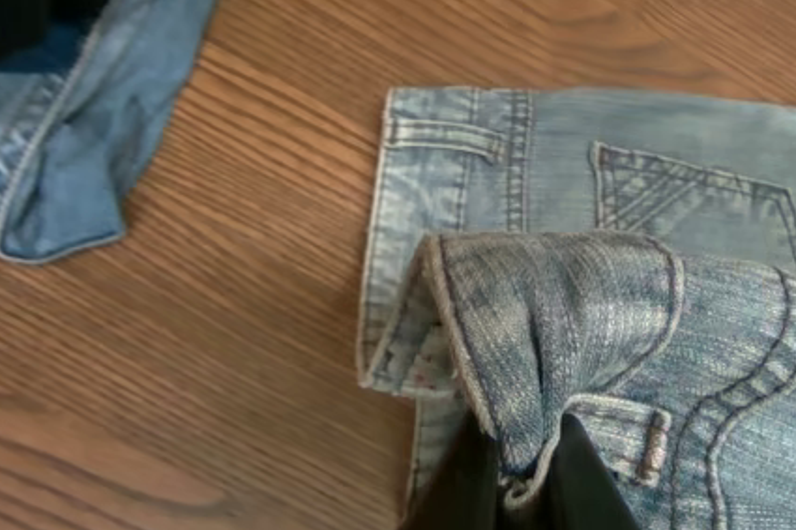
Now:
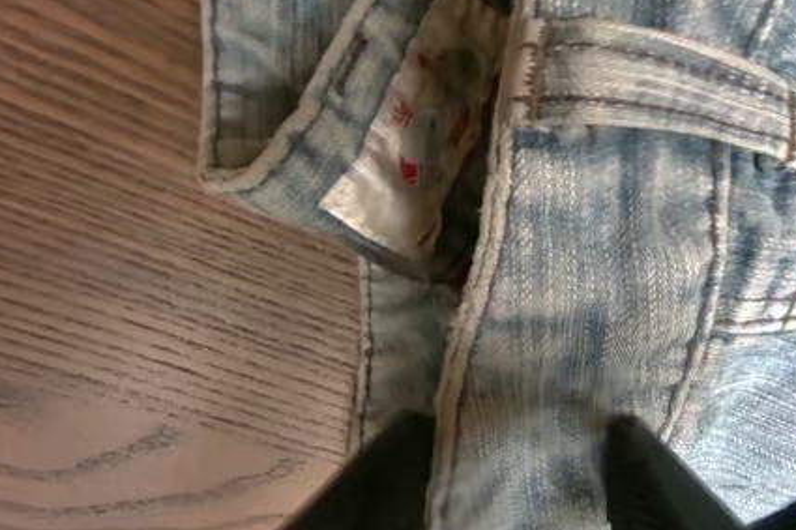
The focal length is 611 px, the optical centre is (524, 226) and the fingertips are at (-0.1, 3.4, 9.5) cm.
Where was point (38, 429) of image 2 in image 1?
out of view
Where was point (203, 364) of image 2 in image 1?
[345, 496]
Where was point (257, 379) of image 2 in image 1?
[374, 508]
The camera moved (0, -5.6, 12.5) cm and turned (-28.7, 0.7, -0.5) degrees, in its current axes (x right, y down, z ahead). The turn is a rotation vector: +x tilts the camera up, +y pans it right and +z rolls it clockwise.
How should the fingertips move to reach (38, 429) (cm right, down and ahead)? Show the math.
In image 1: out of view, so can't triangulate
Estimated depth ≈ 14.1 cm
Right of the camera ≈ -11.4 cm
Down from the camera ≈ 4.8 cm
Offset = (right, down, depth) − fingertips = (-11.4, 4.8, 14.1) − (-0.1, 3.4, 9.5) = (-11.3, 1.4, 4.6) cm
Between the fingers? no
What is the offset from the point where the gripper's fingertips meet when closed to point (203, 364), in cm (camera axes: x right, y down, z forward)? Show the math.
In image 1: (345, 496)
Lens distortion: small
Corrected for the turn = (345, 496) rotated by (28.7, -0.7, 0.5) degrees = (351, 173)
Shift in y = 173 − 364 = -191 px
Pixels from centre = 173 − 226 = -53 px
Depth = (focal length × move down − pixels from centre × move ahead) / shift = (611 × (-5.6) − (-53) × 12.5) / (-191) = (-3421.6 − (-662.5)) / (-191) = -2759.1 / (-191) = 14.4 cm
Right of the camera = (x − centre x) × depth / focal length = (203 − 524) × 14.4 / 611 = -7.6 cm
Down from the camera = (y − centre y) × depth / focal length = (364 − 226) × 14.4 / 611 = 3.3 cm
Offset = (right, down, depth) − fingertips = (-7.6, 3.3, 14.4) − (-0.1, 3.4, 9.5) = (-7.5, -0.1, 4.9) cm
Between the fingers? no
